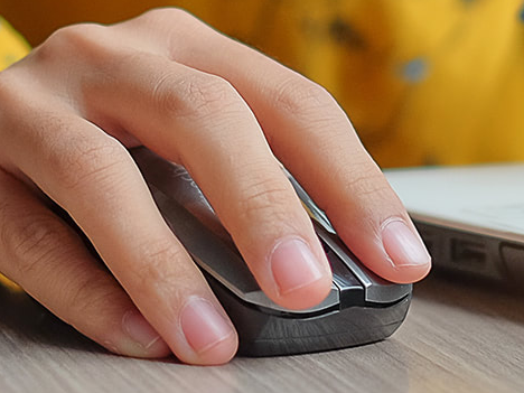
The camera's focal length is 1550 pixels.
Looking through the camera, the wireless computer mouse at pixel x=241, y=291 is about 36 centimetres away.
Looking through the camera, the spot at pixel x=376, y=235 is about 37 centimetres away.
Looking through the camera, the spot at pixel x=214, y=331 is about 36 centimetres away.
